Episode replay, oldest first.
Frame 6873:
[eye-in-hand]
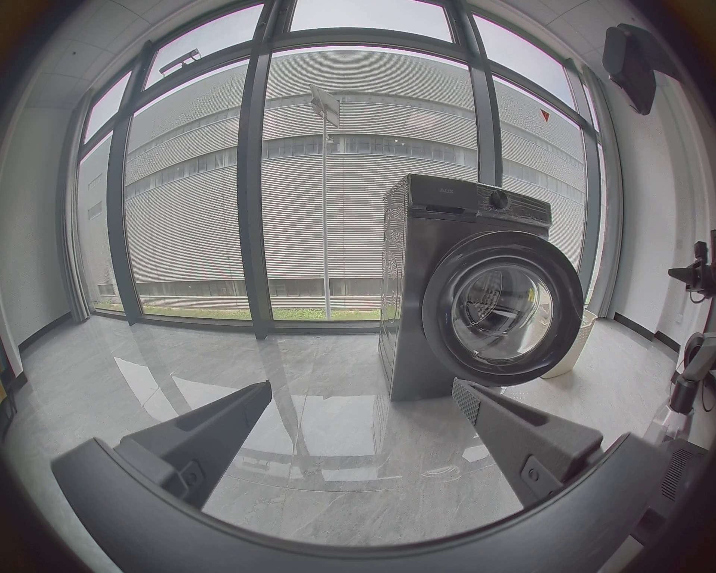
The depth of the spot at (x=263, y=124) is 89.7cm.
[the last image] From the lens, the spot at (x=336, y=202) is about 107.0cm away.
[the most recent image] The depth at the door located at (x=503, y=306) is 60.8cm.
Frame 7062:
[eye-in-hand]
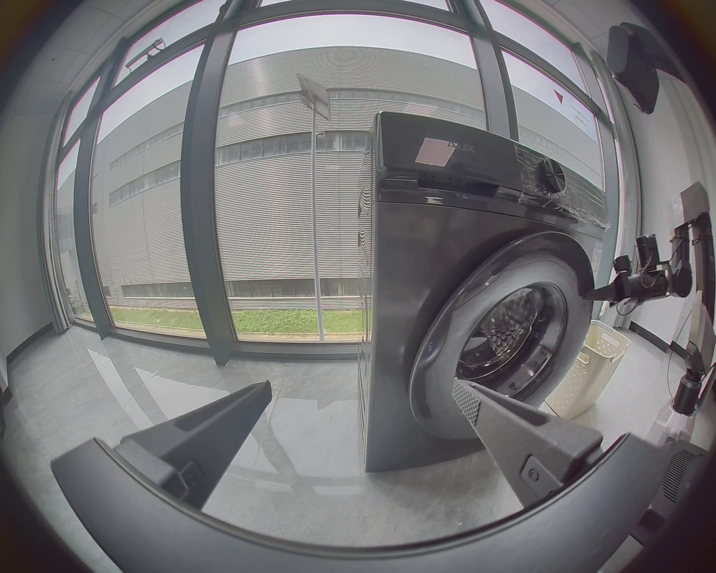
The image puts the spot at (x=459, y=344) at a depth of 26.1cm.
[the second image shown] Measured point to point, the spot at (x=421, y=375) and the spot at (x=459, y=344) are 7.3cm apart.
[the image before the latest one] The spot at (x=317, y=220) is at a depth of 109.9cm.
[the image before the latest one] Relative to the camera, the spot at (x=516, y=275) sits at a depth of 56.5cm.
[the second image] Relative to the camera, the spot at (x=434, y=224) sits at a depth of 22.9cm.
